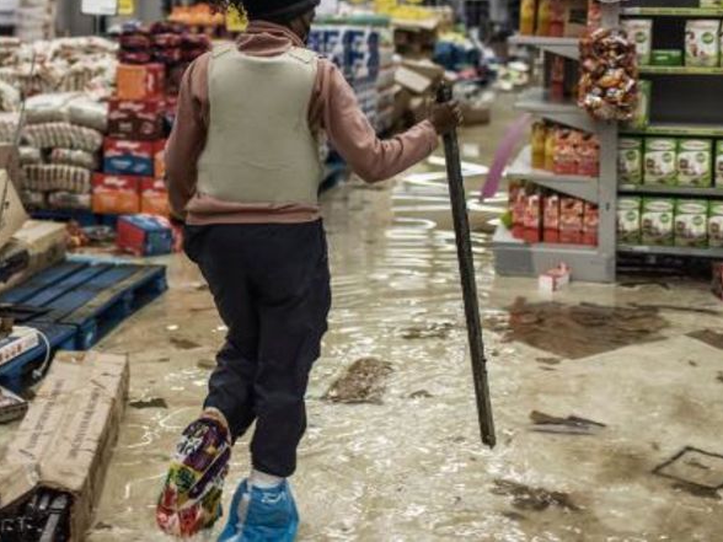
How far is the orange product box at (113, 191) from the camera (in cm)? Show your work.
Opposite edges: (91, 193), (141, 193)
Actual size ≈ 32.2 cm
Size in the image = 141 - 91 = 50 px
Focal length ≈ 1210 px
Depth = focal length × actual size / size in the image = 1210 × 32.2 / 50 = 779.2 cm
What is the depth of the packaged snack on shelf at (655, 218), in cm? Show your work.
Opposite edges: (657, 197), (657, 244)
Actual size ≈ 25.2 cm
Size in the image = 244 - 197 = 47 px
Depth = focal length × actual size / size in the image = 1210 × 25.2 / 47 = 648.8 cm
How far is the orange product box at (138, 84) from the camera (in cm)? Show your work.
Opposite edges: (114, 80), (164, 80)
Actual size ≈ 32.6 cm
Size in the image = 164 - 114 = 50 px
Depth = focal length × actual size / size in the image = 1210 × 32.6 / 50 = 788.9 cm
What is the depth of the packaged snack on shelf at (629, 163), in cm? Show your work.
Opposite edges: (630, 136), (630, 185)
Actual size ≈ 26.3 cm
Size in the image = 185 - 136 = 49 px
Depth = focal length × actual size / size in the image = 1210 × 26.3 / 49 = 649.4 cm
